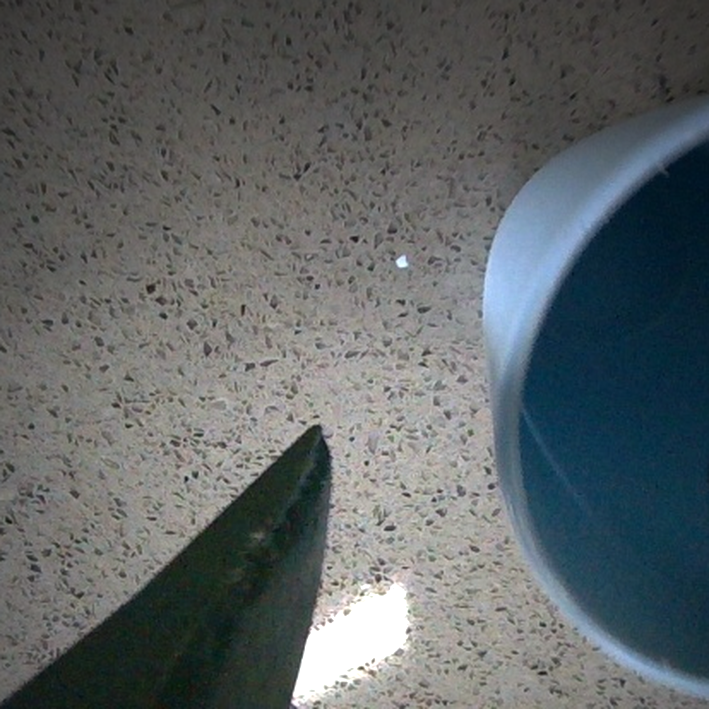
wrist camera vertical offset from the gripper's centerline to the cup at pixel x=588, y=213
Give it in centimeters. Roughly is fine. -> 4 centimetres up.
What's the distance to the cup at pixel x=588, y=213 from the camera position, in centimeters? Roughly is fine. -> ~7 centimetres.
